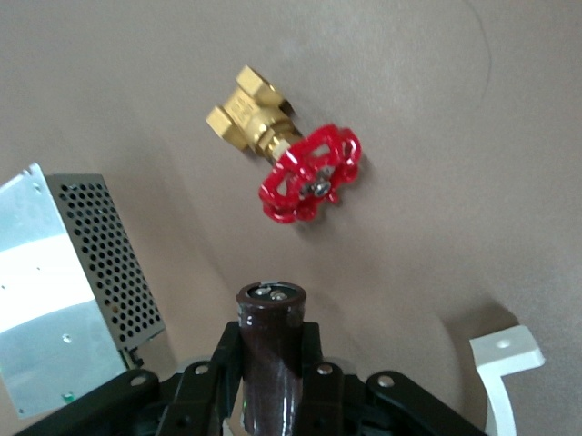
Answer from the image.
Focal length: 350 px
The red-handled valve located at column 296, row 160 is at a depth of 135 millimetres.
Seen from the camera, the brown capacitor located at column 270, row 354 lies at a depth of 143 millimetres.
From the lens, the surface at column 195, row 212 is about 203 millimetres away.
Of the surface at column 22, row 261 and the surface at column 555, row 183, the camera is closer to the surface at column 555, row 183.
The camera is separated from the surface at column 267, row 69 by 181 millimetres.
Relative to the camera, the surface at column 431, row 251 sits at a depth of 169 millimetres.
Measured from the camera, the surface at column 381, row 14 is 162 millimetres away.
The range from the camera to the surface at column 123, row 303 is 201 millimetres.
